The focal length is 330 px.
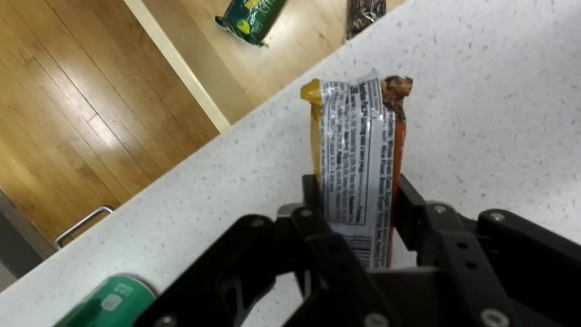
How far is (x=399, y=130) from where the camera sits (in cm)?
14.0

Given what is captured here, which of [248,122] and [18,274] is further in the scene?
[18,274]

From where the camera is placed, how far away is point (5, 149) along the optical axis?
127.6 centimetres

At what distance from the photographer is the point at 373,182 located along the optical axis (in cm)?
14.5

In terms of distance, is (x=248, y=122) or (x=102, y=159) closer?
(x=248, y=122)

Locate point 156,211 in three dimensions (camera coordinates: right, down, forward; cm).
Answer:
(-10.4, 3.9, 25.1)

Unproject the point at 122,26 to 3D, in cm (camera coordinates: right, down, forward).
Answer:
(-55.3, -43.1, 107.4)

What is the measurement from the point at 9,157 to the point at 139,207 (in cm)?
142.8

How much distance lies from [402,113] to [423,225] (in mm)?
48

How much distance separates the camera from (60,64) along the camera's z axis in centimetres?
114.3

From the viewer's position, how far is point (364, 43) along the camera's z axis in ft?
0.643

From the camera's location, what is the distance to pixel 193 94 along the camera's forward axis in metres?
0.285

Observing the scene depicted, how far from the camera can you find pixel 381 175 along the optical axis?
5.65 inches

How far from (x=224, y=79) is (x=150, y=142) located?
3.129 feet

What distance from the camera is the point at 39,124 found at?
1.223 m

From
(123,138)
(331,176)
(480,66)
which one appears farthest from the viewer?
(123,138)

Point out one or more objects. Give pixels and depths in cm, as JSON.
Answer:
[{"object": "wrapped snack bar", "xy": [352, 136], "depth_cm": 14.1}]

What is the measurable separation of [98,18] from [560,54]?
125.2 centimetres
